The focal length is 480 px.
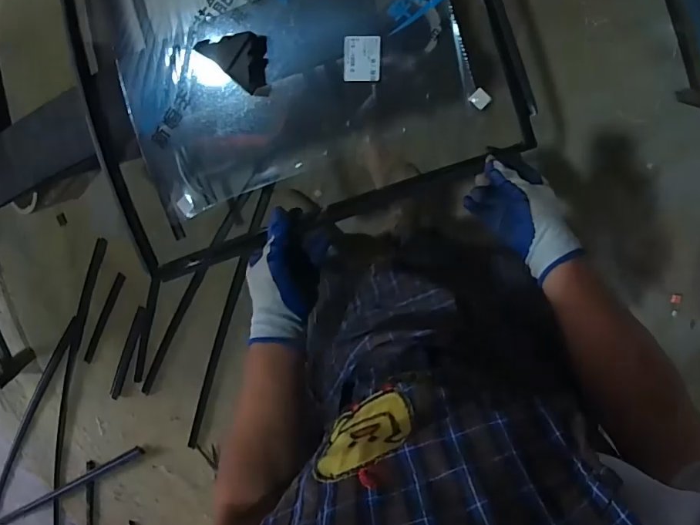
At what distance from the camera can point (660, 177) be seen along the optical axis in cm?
118.1

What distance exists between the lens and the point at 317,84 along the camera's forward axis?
1.074m

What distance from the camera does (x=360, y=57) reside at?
487mm

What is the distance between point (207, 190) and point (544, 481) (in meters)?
0.957

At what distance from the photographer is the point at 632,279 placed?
129.0 centimetres

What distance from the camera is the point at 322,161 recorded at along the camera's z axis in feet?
3.945

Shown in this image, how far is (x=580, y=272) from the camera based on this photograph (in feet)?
1.505

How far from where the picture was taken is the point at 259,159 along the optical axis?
1.196 meters

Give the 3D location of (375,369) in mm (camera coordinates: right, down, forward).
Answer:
(23, 107, 470)

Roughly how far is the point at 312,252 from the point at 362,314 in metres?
0.096

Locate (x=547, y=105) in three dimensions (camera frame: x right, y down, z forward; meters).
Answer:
(0.531, -0.424, 1.161)

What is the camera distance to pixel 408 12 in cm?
47.3

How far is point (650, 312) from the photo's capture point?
132.0 centimetres

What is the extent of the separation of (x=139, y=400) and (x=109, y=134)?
130.0 cm

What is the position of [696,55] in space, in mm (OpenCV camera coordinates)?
(897, -531, 912)
